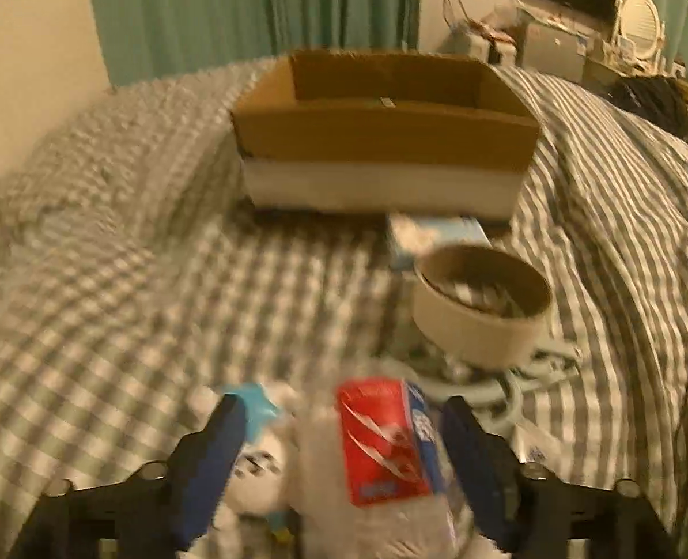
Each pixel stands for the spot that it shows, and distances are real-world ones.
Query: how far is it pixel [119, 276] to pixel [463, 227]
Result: The distance is about 253 millimeters.
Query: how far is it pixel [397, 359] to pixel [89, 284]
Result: The distance is about 202 millimeters.
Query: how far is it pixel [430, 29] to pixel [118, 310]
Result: The distance is about 2287 millimeters.
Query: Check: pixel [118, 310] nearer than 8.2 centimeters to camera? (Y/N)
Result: N
